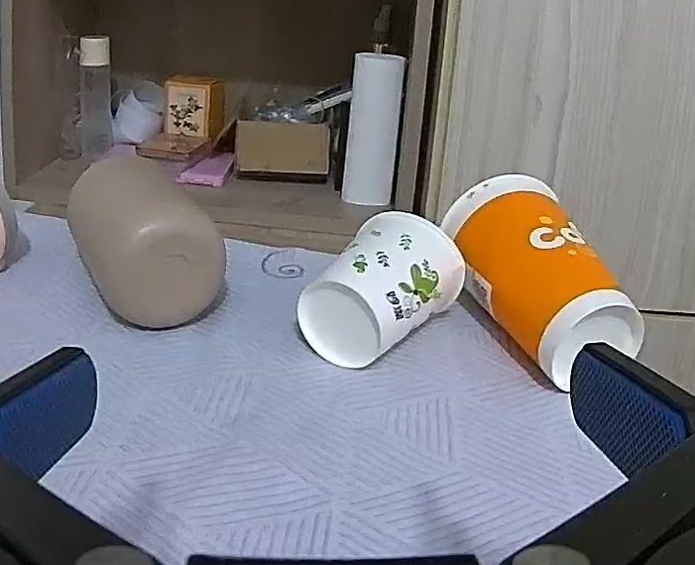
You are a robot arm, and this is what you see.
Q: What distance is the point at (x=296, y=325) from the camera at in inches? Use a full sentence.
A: Seen from the camera, the point at (x=296, y=325) lies at a depth of 17.4 inches.
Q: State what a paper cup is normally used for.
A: It is normally used for holding drinks.
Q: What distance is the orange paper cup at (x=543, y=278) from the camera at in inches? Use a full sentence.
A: Judging by eye, the orange paper cup at (x=543, y=278) is 15.9 inches from the camera.
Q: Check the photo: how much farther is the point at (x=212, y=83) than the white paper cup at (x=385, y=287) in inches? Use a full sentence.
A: The point at (x=212, y=83) is farther from the camera than the white paper cup at (x=385, y=287) by 23.3 inches.
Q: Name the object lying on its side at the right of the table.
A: An orange and white paper cup
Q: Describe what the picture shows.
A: A gripper's two blue-padded fingers reach over a table with a light patterned cover, where a brown rounded object and two paper cups lie on their sides in front of a wooden shelf holding assorted items.
